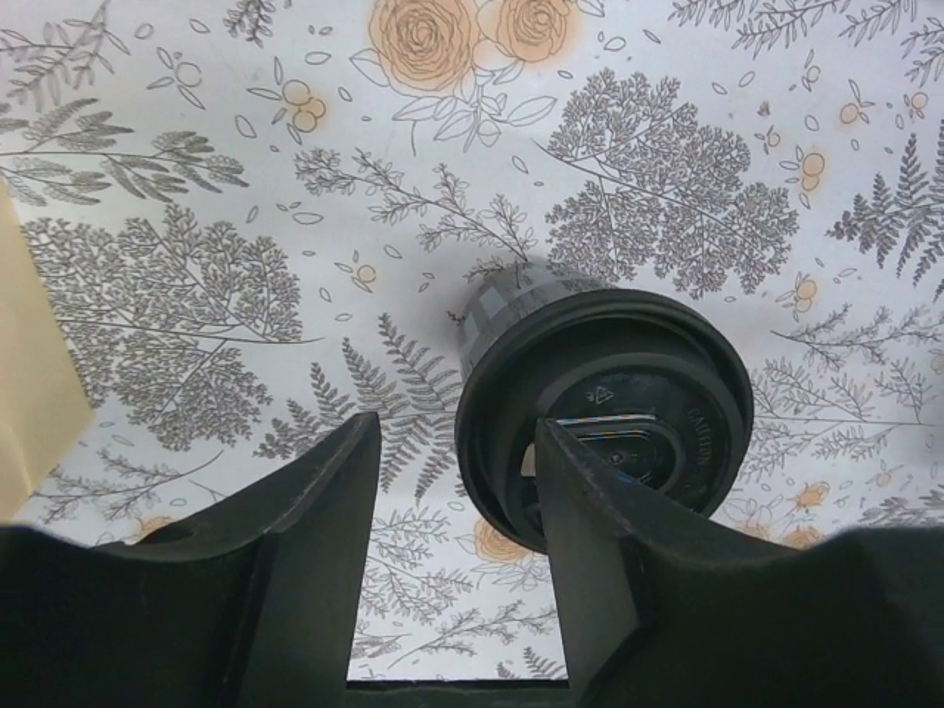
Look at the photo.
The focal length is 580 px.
Input: Suppose the image were accidentally flipped top-to-bottom. On which side of centre would the paper bag seen at [44, 406] then be, right or left? Return JSON.
Output: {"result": "left"}
Input: To move the black cup toward the middle of the image, do I slide it left or right? Return JSON.
Output: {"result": "left"}
Input: To approach the black cup from its side facing toward the gripper, should you come in from the right or left, in the camera's view? Return JSON.
Output: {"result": "left"}
